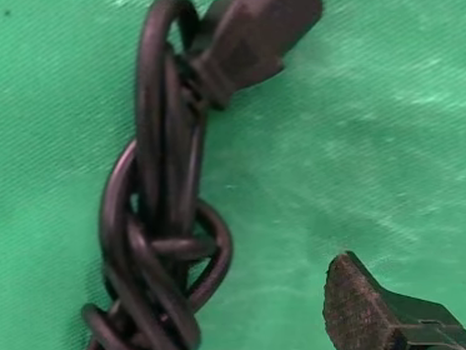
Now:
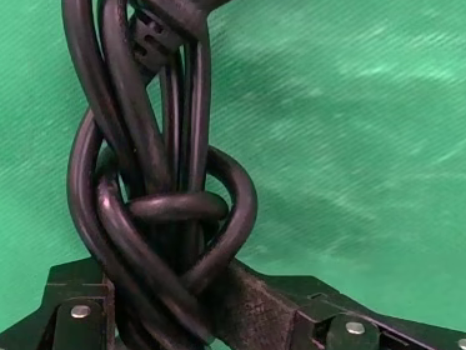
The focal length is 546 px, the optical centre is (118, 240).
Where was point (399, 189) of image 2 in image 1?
[442, 213]
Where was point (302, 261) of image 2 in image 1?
hidden
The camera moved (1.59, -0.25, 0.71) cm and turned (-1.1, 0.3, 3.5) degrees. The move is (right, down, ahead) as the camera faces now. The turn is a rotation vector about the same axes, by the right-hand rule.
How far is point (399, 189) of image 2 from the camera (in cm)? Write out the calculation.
Same point in image 1: (442, 213)
Lens distortion: small
Corrected for the turn = (442, 213) rotated by (1.1, -0.3, -3.5) degrees = (436, 183)
Parallax in x = 436 - 399 = 37 px
Pixels from centre = 436 - 118 = 318 px
Depth = (focal length * move right - pixels from centre * move ahead) / parallax = (546 * 1.59 - 318 * 0.71) / 37 = (868.14 - 225.78) / 37 = 642.36 / 37 = 17.4 cm
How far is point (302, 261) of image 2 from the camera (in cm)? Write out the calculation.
Same point in image 1: hidden, so can't triangulate
Depth ~ 17.6 cm
